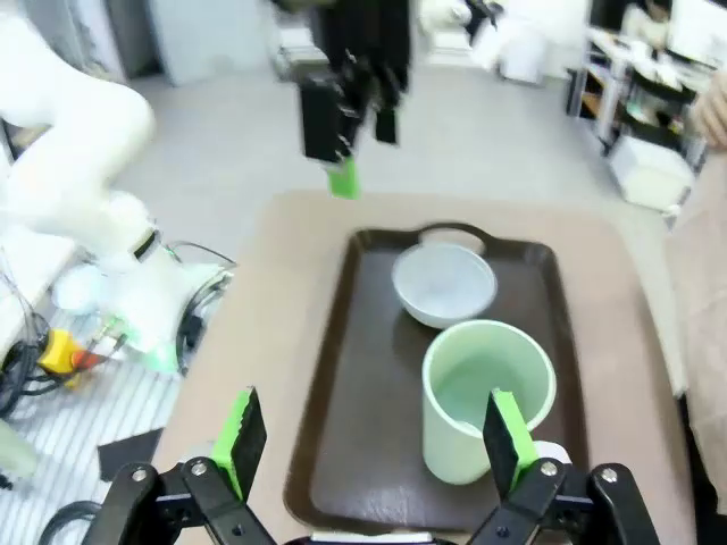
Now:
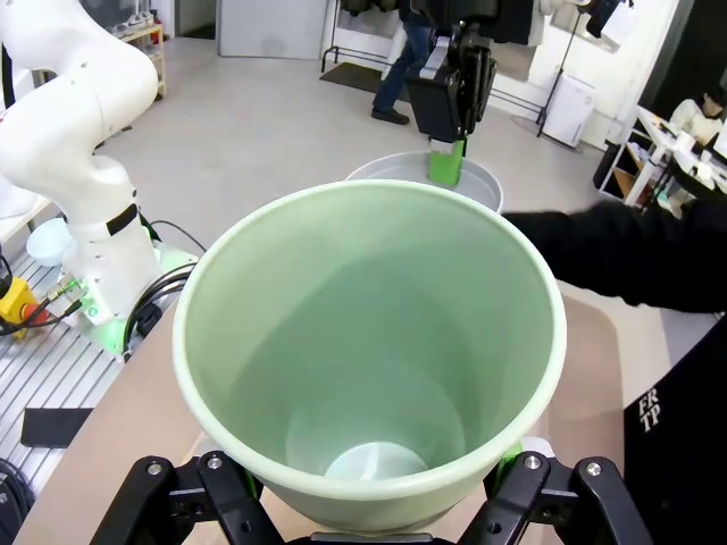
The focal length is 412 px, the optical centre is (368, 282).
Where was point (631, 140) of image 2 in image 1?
[589, 62]
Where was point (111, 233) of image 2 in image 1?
[140, 261]
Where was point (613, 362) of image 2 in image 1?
[623, 257]
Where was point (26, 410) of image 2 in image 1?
[99, 448]
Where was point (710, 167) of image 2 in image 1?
[672, 68]
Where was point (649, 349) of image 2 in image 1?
[658, 254]
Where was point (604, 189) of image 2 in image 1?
[579, 114]
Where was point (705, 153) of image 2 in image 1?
[663, 56]
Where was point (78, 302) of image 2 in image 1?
[123, 336]
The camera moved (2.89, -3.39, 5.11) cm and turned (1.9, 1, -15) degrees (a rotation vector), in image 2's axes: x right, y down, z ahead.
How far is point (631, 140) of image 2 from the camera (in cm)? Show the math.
In image 1: (589, 62)
Lens distortion: too large to triangulate
Estimated depth ~ 233.9 cm
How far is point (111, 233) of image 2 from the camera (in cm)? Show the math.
In image 1: (140, 261)
Lens distortion: too large to triangulate
Estimated depth ~ 48.9 cm
